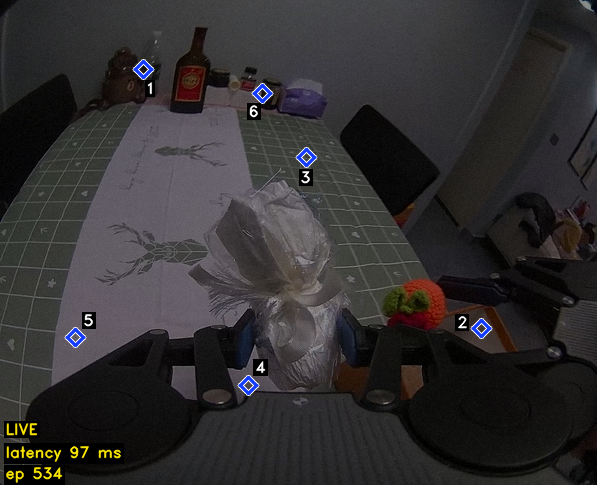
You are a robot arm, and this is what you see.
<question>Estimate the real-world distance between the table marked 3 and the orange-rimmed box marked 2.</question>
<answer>54 cm.</answer>
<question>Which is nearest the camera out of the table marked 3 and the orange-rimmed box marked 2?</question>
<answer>The orange-rimmed box.</answer>
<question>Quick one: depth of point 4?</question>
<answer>27 cm.</answer>
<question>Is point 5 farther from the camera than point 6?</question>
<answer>No.</answer>
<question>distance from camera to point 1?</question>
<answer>62 cm.</answer>
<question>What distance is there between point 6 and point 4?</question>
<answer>84 cm.</answer>
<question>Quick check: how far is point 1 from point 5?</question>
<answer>79 cm.</answer>
